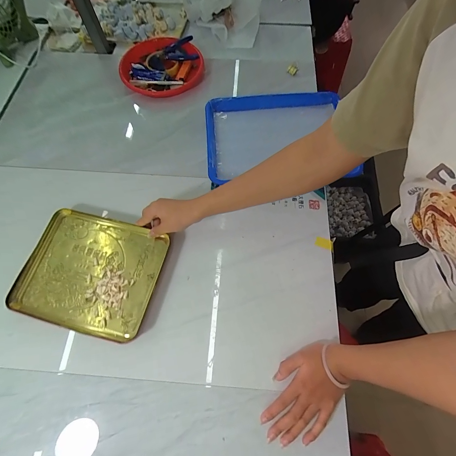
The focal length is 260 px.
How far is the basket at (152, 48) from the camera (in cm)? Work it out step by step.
Opposite edges: (118, 67), (205, 67)
Actual size: about 23.4 cm
Size in pixels = 205 - 118 = 87 px
Distance from the camera = focal length * actual size / size in pixels = 260 * 23.4 / 87 = 69.9 cm
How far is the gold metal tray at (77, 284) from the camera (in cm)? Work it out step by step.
Opposite edges: (29, 256), (151, 296)
Actual size: about 23.5 cm
Size in pixels = sqrt((151 - 29)^2 + (296 - 256)^2) = 128 px
Distance from the camera = focal length * actual size / size in pixels = 260 * 23.5 / 128 = 47.7 cm
